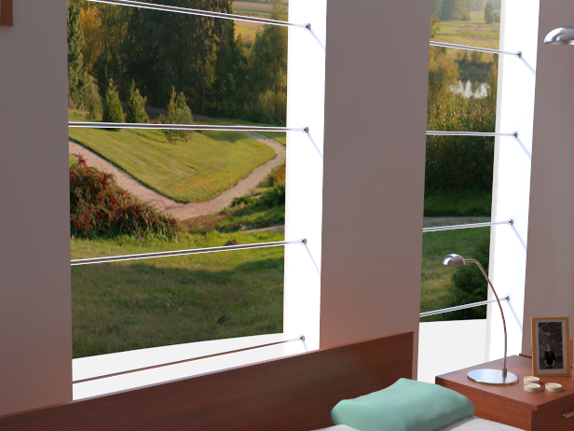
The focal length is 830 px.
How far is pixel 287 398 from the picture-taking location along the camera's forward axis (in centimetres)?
236

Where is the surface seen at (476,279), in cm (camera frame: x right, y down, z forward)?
(129, 43, 559)

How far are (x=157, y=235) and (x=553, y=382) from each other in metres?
2.65

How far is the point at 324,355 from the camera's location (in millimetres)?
2442

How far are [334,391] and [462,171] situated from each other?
129 inches

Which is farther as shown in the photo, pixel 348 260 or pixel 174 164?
pixel 174 164

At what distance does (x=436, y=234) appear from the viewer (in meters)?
5.48

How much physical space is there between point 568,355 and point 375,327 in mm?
661

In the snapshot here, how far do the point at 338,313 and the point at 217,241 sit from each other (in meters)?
2.16

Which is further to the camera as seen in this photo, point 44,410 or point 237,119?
point 237,119

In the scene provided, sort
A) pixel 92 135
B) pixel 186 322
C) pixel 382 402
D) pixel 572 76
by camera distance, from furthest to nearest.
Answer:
pixel 186 322
pixel 92 135
pixel 572 76
pixel 382 402

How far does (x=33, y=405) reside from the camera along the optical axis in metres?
2.13

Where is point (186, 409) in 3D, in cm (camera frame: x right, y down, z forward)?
(-26, 50, 214)

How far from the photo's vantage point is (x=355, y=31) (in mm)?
2760

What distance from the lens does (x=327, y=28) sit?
8.79 ft

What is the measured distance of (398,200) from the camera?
2969mm

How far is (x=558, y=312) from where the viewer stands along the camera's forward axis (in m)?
3.73

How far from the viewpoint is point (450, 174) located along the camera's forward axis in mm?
5458

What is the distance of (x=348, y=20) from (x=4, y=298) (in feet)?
4.64

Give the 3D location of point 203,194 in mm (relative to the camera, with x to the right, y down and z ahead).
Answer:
(-485, -121, 4822)

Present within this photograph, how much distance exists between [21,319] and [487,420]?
1.30 meters

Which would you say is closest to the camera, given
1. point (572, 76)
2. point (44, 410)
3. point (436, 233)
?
point (44, 410)

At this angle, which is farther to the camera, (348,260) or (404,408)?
(348,260)
